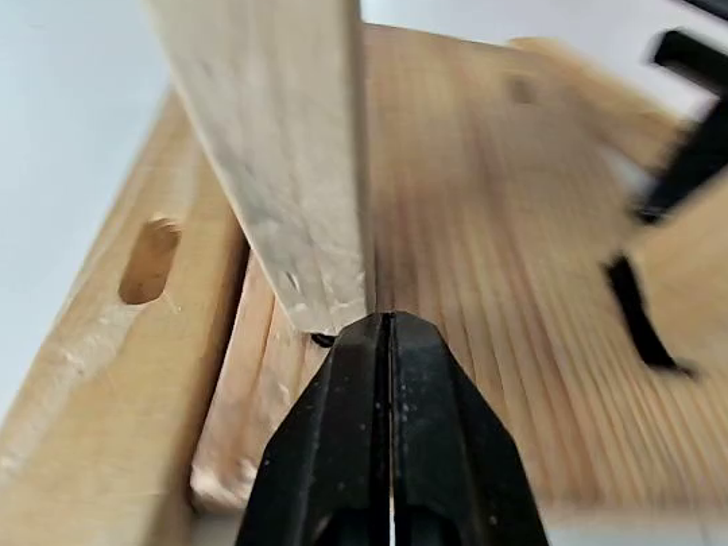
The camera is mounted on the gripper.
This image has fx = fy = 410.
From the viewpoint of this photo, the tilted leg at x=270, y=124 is 6 cm away.
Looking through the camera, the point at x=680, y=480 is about 10 cm away.
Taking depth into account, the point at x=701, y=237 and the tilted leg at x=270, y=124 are 11 cm apart.
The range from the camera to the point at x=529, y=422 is 10 cm.
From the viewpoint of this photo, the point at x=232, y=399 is 9 cm away.
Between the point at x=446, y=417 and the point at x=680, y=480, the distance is 9 cm.
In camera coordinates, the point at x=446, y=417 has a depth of 6 cm.
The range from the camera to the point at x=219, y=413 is 9 cm.
